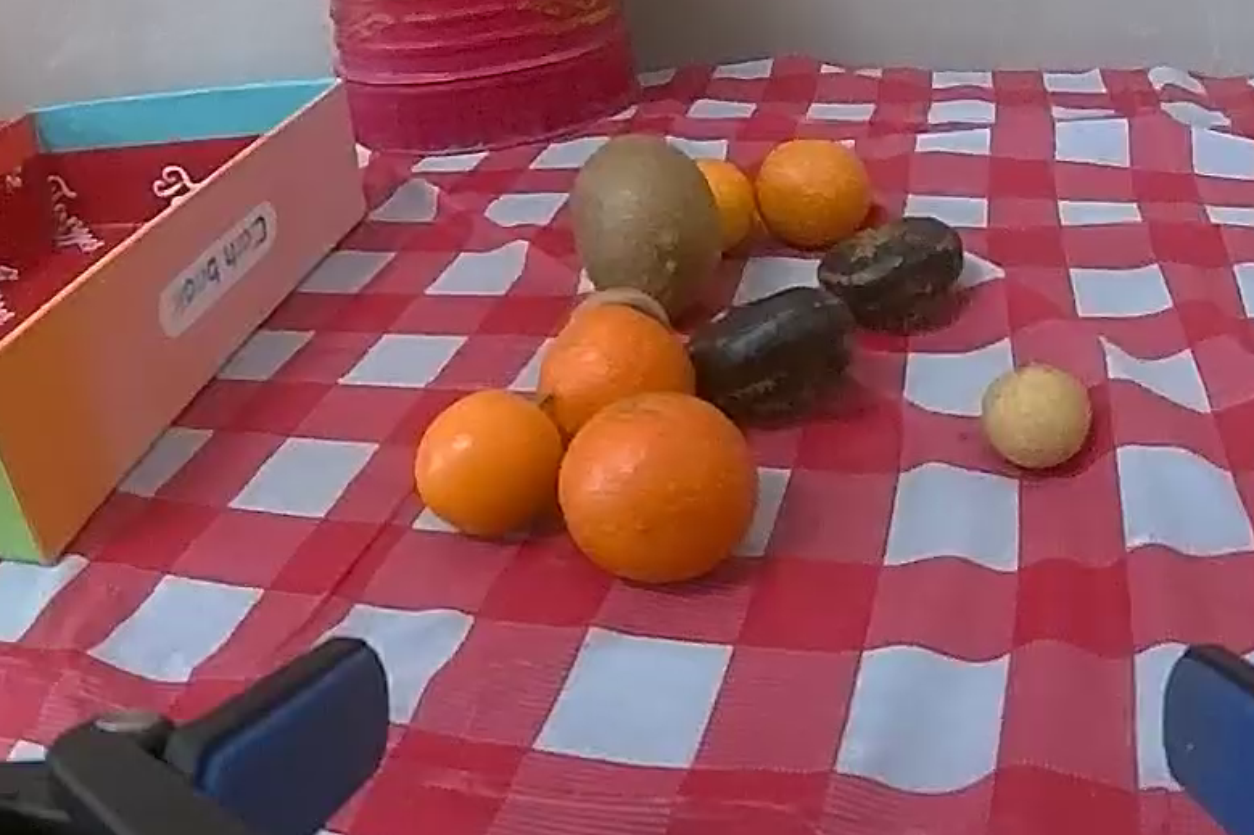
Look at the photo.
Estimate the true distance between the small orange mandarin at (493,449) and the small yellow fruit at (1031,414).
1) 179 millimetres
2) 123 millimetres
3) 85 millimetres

2) 123 millimetres

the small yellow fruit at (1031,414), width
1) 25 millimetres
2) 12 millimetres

1) 25 millimetres

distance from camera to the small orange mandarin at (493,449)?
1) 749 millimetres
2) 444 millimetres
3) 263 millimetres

3) 263 millimetres

